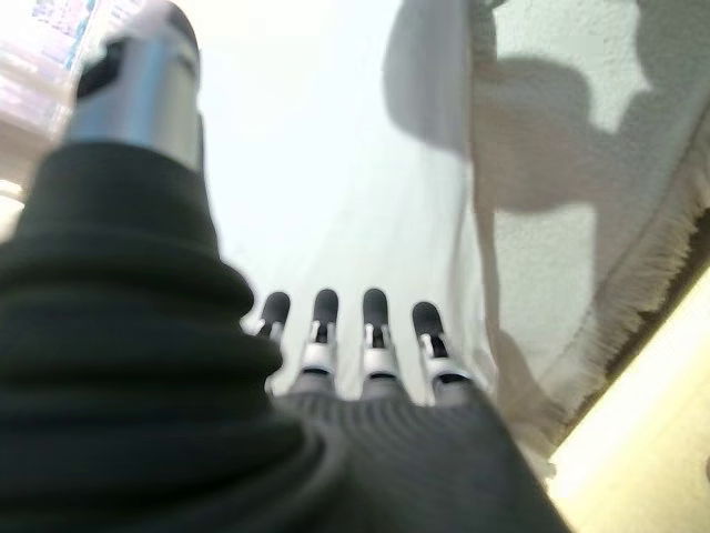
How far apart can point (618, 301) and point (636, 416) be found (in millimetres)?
227

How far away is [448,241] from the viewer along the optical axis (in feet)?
1.074

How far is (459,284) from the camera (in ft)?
1.063

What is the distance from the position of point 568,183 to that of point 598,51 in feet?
0.389

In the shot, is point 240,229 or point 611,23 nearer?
point 611,23

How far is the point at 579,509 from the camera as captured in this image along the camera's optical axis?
479 millimetres

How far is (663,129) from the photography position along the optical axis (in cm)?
30.2

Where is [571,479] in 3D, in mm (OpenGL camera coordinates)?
(331, -317, -470)

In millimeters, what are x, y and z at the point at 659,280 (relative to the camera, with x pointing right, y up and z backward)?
(336, -36, -351)

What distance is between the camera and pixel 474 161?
12.90 inches

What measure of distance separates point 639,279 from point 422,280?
214mm

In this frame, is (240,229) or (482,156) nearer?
(482,156)

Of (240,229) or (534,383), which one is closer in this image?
(534,383)

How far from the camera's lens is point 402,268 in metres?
0.337

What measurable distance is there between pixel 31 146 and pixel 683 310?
334.3 centimetres

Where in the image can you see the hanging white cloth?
(366, 189)

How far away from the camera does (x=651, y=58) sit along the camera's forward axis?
0.982 ft

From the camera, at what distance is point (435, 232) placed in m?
0.330
